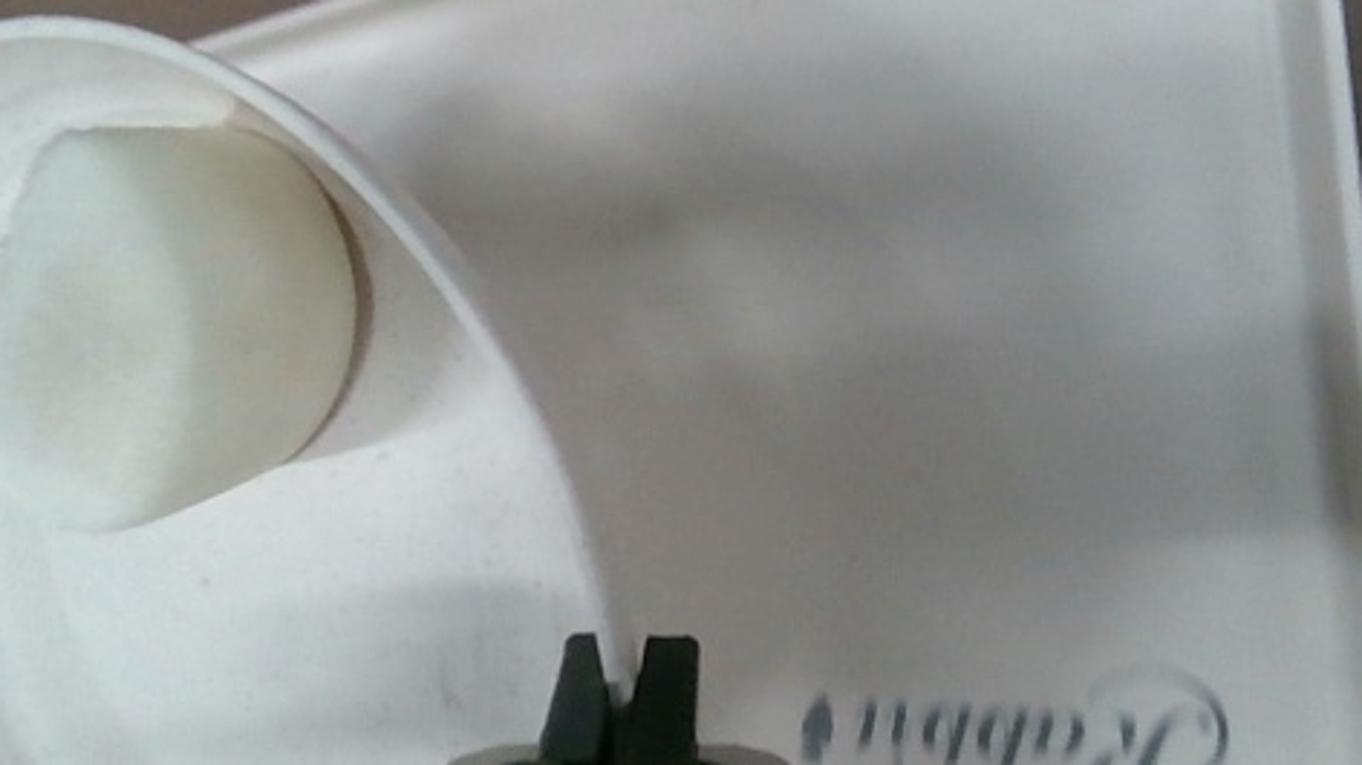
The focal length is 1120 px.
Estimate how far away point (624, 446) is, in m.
0.253
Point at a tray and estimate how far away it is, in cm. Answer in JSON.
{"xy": [988, 344], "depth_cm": 21.2}
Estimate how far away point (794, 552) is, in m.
0.240
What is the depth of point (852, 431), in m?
0.228
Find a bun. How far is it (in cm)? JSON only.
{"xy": [154, 324], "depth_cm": 16.3}
